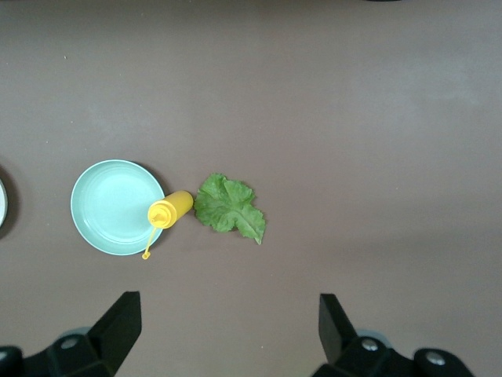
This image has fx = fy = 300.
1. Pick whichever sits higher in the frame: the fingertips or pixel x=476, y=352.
the fingertips
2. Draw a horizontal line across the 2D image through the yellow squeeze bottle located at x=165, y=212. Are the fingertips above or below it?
below
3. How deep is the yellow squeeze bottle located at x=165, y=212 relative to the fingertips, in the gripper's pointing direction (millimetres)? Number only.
320
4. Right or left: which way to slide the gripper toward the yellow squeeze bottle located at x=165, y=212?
left
